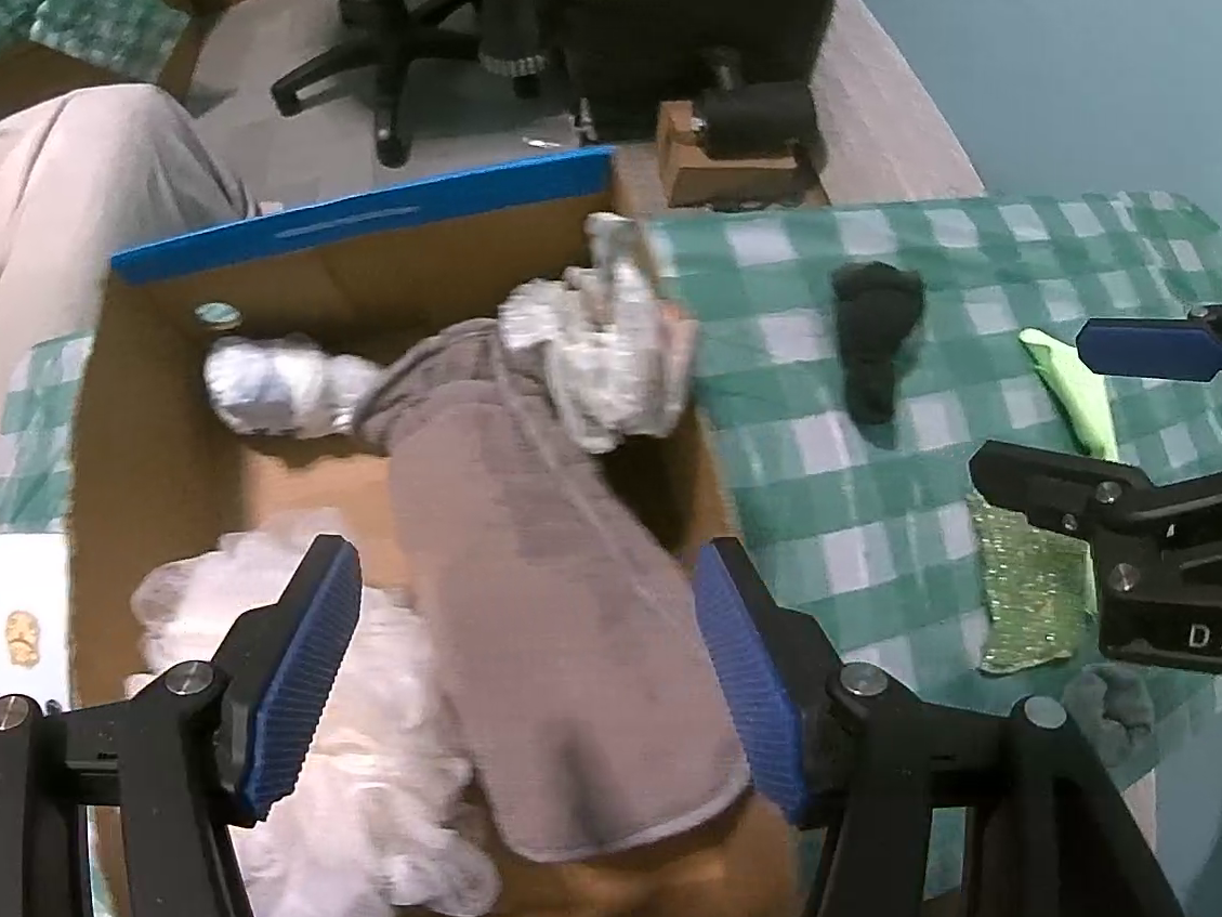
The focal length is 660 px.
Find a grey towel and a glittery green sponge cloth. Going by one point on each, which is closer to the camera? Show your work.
Grey towel: pixel (559, 599), depth ~ 22.5 cm
Glittery green sponge cloth: pixel (1030, 599), depth ~ 26.6 cm
Compare the depths: 22.5 < 26.6
Closer to the camera: grey towel
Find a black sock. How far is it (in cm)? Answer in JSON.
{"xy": [878, 321], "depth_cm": 31.2}
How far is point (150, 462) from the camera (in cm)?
27.4
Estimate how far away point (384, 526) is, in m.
0.316
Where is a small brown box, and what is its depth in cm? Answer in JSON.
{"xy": [722, 183], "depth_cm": 123.4}
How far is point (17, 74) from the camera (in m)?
1.221
